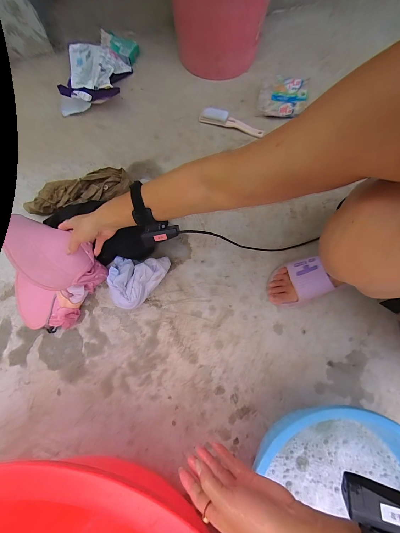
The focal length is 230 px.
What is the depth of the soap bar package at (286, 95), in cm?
74.3
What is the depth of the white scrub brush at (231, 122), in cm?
73.1
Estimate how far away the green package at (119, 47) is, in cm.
77.3
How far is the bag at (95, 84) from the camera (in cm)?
72.1
